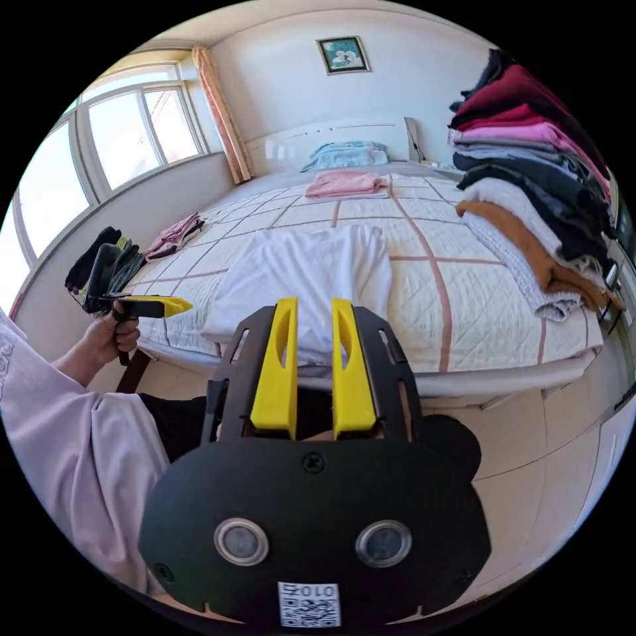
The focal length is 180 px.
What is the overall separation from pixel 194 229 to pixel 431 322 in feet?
3.128

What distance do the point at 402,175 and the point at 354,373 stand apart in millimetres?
1215

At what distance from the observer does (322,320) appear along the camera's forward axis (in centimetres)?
23.7

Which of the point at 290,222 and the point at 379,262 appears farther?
the point at 290,222

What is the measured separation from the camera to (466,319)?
0.677 feet

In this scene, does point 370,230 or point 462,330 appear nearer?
point 462,330

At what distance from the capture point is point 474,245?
0.281 metres

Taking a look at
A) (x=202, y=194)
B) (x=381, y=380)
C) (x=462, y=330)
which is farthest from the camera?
(x=202, y=194)

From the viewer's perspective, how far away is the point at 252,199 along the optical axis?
0.889 meters

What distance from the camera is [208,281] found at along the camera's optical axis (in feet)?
1.185

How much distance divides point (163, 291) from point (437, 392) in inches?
26.38

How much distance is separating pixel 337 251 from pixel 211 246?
0.445m

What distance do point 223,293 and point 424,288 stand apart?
0.343 metres

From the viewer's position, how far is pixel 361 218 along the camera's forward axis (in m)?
0.416

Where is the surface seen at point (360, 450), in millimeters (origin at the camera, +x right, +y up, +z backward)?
(13, -38, -47)

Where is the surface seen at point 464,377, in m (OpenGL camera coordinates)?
(0.223, -0.079, -0.222)

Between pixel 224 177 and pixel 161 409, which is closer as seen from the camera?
pixel 161 409

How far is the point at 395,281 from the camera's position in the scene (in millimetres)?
259

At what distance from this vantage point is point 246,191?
1.224 m

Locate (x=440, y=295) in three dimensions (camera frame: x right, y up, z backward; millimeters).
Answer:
(174, 41, -229)

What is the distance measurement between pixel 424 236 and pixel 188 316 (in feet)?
1.680

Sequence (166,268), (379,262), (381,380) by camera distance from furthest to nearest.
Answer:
(166,268)
(379,262)
(381,380)

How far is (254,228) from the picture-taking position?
51.1 centimetres
